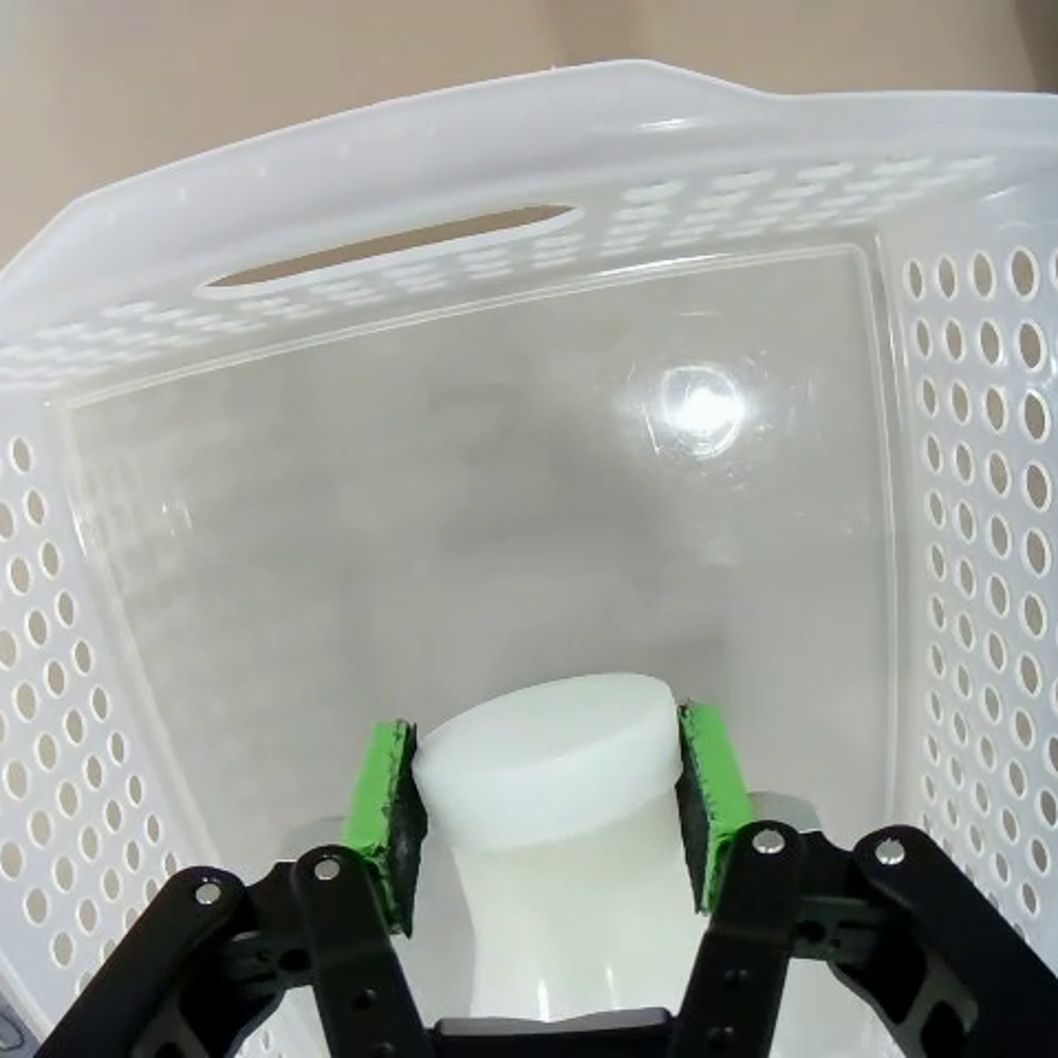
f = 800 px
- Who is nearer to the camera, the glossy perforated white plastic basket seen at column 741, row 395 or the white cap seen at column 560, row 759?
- The white cap.
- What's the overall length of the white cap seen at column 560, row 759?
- 4.6 cm.
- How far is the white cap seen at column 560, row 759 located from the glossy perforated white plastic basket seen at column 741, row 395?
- 8.3 cm.
